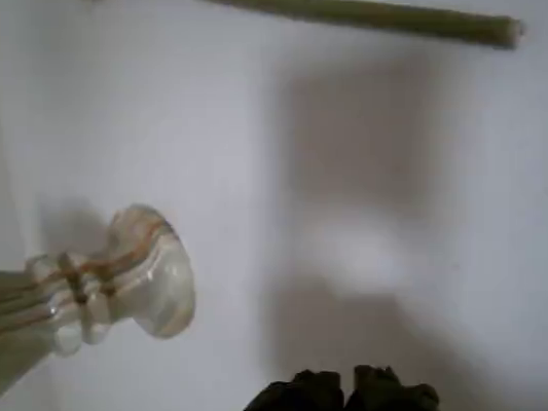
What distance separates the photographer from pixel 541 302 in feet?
0.244

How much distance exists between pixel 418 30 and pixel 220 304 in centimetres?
12.1

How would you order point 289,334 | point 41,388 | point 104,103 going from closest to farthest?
point 289,334 → point 104,103 → point 41,388

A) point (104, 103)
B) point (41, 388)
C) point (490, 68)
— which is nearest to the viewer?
point (490, 68)

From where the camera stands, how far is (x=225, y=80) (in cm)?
12.6

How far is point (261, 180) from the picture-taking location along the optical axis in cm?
12.2

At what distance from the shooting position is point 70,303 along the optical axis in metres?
0.136

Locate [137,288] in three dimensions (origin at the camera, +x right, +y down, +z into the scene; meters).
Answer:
(-0.062, 0.037, 0.158)

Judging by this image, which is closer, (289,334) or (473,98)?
(473,98)

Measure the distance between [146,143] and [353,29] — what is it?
11.2 centimetres

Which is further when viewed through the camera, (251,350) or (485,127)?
(251,350)

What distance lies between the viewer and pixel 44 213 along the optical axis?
0.997 ft

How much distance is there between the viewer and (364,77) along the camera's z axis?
0.091m

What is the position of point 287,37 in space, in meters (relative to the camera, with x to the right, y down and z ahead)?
(0.004, -0.047, 0.105)

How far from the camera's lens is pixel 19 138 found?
308 millimetres

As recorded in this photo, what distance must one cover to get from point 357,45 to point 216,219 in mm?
80

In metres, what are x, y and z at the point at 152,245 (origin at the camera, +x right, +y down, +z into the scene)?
(-0.057, 0.019, 0.165)

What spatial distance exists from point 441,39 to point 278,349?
110 millimetres

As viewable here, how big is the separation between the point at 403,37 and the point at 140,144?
0.129 meters

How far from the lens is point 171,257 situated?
0.162 m

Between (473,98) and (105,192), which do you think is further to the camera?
(105,192)

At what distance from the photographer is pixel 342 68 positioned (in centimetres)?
9.5

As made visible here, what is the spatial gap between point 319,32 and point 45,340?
14.4cm
